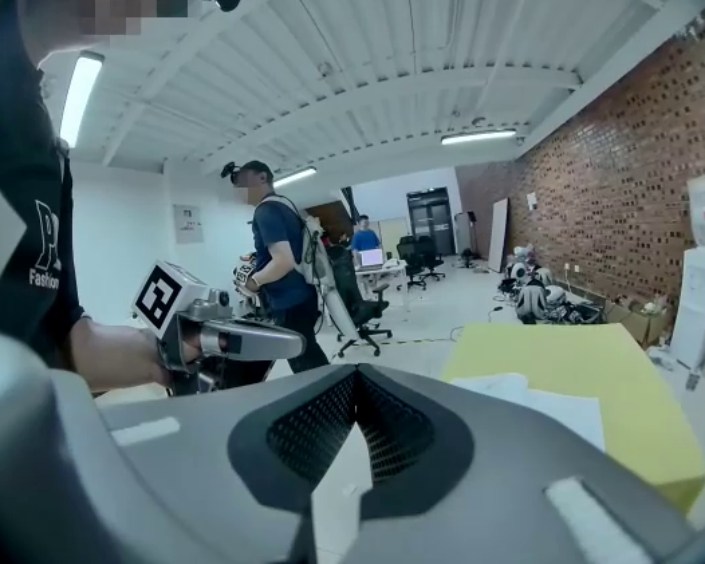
What's the range from the camera to the surface at (389, 338), in m? Digits only.
2.29
What's the range from the camera to the surface at (184, 241), in m? Digits only.
2.47
What's the range from the camera to the surface at (536, 296), in m? Digits only.
1.77
What's the range from the camera to the surface at (377, 342), in m? Digits only.
2.24
What's the range from the camera to the surface at (227, 227), in m? Digits only.
3.26
